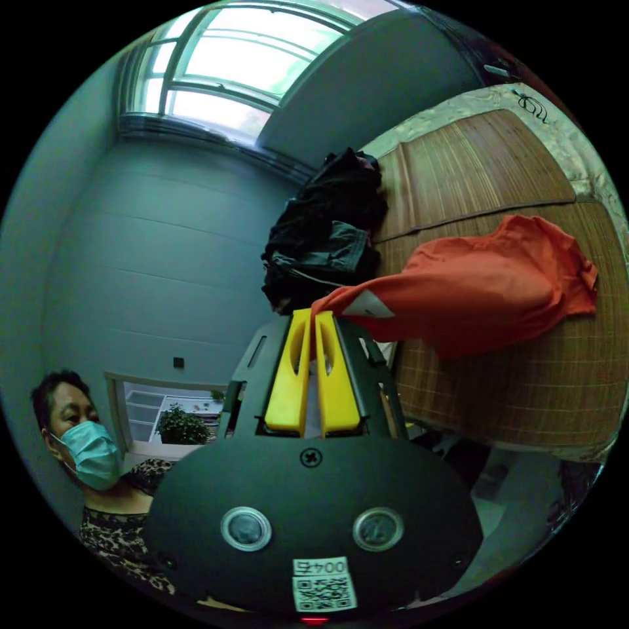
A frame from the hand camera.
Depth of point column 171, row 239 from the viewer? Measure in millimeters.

Somewhere near 1229 millimeters.

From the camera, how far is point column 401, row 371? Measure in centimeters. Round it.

Depth: 56 centimeters.

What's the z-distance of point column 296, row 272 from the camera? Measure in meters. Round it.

The camera is 0.85 meters from point column 296, row 272.

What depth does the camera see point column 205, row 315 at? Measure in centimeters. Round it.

142 centimeters or so.

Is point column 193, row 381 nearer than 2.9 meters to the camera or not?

Yes

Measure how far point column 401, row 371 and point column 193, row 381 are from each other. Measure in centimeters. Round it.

Around 159 centimeters, point to point.

